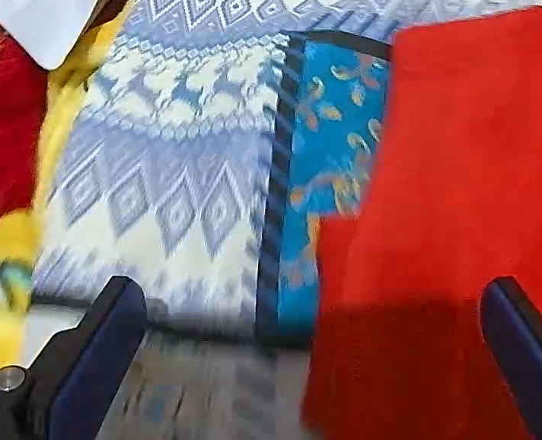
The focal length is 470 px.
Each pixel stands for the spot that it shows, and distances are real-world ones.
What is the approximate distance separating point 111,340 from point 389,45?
155mm

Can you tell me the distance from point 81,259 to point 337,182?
9.4 centimetres

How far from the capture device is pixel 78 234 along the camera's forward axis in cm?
14.9

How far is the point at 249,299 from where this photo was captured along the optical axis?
15.0 cm

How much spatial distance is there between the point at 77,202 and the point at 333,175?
9.3cm

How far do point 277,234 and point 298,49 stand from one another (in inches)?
2.95

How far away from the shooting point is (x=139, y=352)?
135 mm

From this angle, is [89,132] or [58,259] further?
[89,132]

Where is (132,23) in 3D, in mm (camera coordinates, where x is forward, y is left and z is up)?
(196, 66, 88)

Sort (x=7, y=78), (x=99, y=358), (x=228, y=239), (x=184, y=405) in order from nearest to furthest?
(x=99, y=358) → (x=184, y=405) → (x=228, y=239) → (x=7, y=78)

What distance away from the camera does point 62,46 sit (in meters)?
0.235

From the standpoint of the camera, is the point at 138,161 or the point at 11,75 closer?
the point at 138,161

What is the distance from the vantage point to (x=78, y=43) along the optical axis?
244 mm

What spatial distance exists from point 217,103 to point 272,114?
2.4 centimetres

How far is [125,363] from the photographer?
10.5 cm

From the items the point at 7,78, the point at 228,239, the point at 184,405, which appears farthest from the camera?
the point at 7,78

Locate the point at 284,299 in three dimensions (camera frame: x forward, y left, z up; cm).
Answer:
(15.2, -0.4, -2.6)

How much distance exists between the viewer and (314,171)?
6.60 inches

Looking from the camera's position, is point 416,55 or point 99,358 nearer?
point 99,358

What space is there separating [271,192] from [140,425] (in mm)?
89

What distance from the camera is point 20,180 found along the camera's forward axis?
0.764ft

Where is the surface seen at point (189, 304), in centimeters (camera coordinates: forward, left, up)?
(14.7, 2.6, -2.7)

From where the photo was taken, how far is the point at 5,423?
65mm
